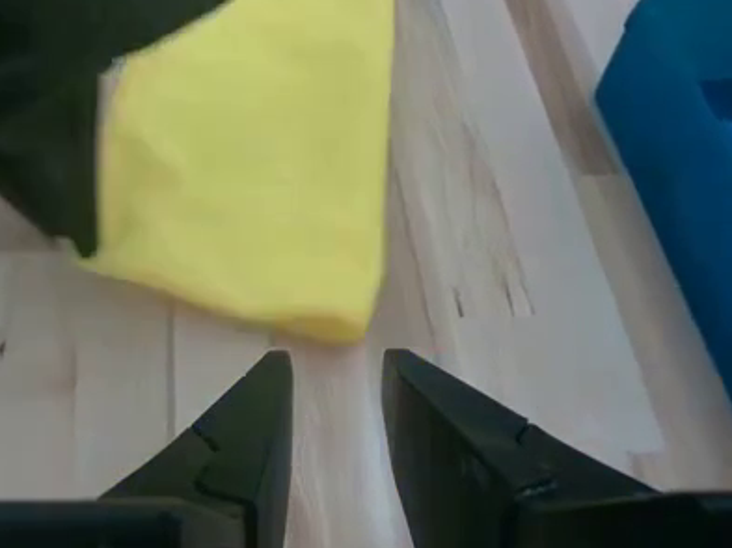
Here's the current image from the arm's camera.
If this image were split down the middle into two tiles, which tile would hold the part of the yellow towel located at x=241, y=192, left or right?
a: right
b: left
b

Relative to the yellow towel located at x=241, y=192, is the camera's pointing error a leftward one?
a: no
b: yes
a

